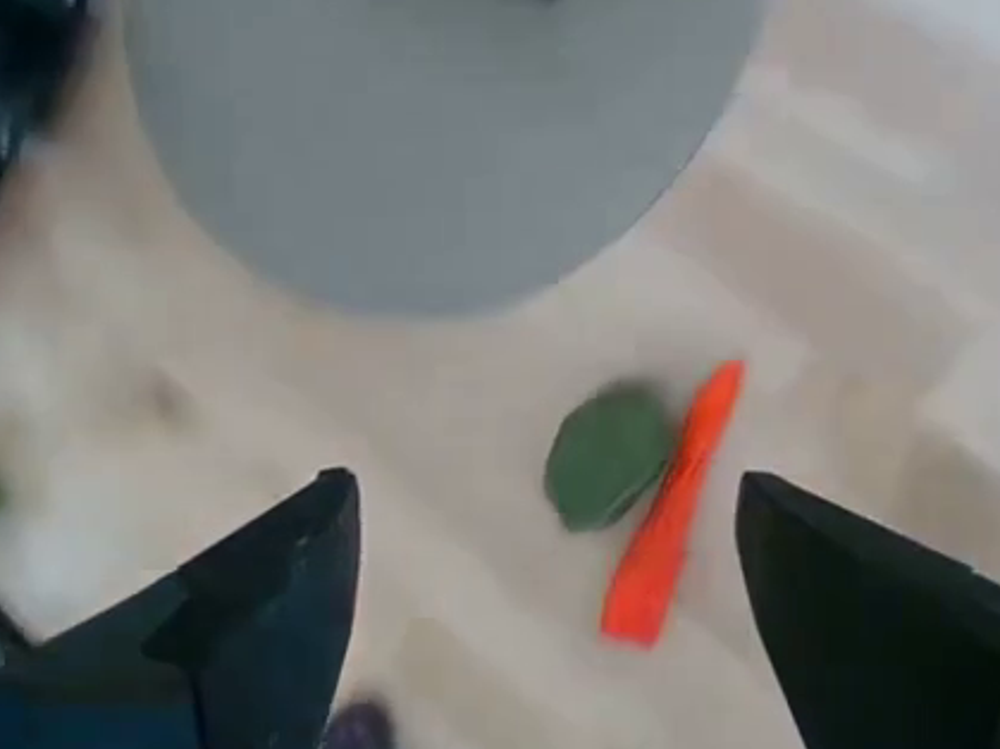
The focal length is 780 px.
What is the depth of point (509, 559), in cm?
40.7
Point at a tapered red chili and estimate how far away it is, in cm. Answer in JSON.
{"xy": [669, 504], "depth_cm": 35.2}
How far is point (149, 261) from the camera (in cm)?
49.1
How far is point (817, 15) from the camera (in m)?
0.34
